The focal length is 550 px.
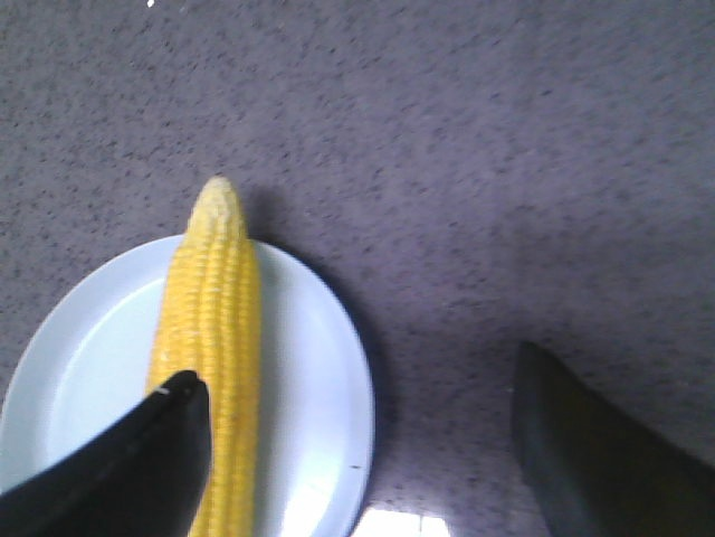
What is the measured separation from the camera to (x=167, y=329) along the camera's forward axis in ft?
0.75

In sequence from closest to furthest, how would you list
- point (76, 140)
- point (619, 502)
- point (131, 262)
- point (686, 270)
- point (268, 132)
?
point (619, 502)
point (686, 270)
point (131, 262)
point (268, 132)
point (76, 140)

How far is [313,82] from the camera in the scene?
11.91 inches

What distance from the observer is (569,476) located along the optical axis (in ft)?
0.30

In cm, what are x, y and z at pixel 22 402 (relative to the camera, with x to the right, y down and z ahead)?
(-16.1, 7.1, 27.0)

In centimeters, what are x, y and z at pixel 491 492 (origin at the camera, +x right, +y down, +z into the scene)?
(5.8, 10.0, 23.5)

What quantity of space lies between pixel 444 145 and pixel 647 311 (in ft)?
0.39

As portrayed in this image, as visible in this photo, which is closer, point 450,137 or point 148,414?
point 148,414

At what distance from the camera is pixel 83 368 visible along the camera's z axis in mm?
281

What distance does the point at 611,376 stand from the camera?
23.6 cm

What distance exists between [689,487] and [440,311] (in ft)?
0.62

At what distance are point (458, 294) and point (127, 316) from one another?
0.17m

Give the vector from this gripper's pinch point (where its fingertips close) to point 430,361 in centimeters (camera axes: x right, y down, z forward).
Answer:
(3.2, 1.7, 13.7)

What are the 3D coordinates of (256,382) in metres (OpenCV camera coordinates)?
(-0.043, 0.055, 0.240)

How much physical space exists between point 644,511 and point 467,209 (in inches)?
8.12

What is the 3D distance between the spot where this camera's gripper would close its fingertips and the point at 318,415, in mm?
146

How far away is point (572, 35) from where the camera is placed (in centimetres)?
27.9

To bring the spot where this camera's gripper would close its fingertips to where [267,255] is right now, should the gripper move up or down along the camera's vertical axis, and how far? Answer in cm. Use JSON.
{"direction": "up", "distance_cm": 3.2}

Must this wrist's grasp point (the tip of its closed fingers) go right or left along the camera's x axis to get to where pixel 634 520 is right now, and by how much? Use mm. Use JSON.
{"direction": "right", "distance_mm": 33}

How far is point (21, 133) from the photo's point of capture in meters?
0.33

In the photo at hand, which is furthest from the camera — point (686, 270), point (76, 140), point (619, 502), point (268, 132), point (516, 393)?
point (76, 140)

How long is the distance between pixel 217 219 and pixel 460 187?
0.12 meters

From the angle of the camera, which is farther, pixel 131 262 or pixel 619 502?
pixel 131 262

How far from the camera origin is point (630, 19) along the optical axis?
10.84 inches

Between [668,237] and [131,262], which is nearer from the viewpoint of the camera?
[668,237]

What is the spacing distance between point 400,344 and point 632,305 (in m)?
0.10

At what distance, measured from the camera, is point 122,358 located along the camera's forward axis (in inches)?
10.99
